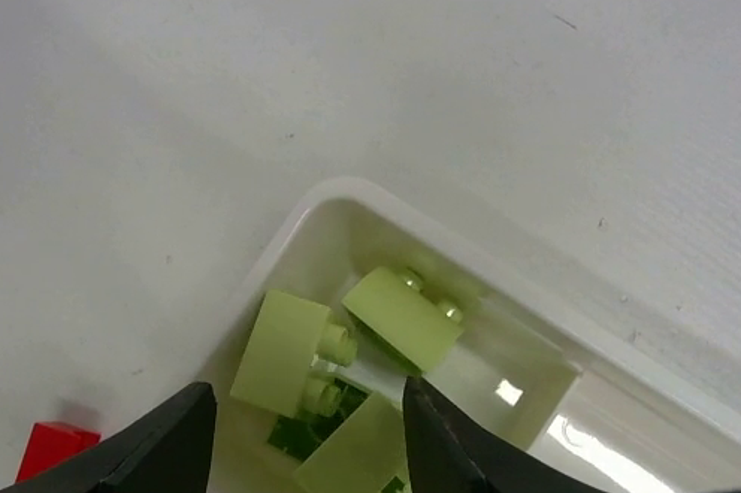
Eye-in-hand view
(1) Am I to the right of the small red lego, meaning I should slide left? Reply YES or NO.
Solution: YES
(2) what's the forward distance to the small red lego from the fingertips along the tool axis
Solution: 0.8 in
